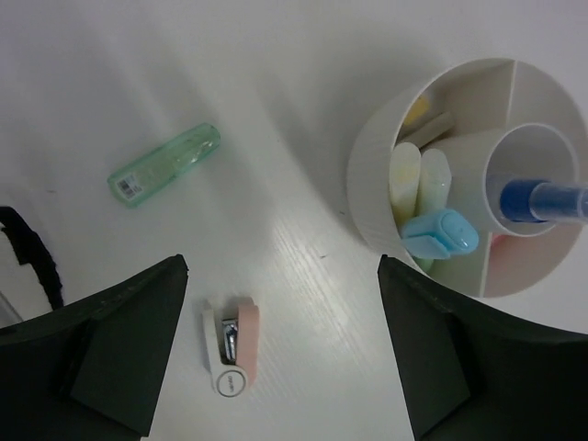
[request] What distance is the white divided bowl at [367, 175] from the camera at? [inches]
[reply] About 9.0in
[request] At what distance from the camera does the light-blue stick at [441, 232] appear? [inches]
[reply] About 6.3in
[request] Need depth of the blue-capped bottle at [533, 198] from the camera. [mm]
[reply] About 173mm
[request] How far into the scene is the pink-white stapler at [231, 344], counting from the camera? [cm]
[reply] About 26.8cm
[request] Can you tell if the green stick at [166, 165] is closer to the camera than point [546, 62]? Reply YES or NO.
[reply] YES
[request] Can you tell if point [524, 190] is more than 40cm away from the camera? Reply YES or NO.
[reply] NO
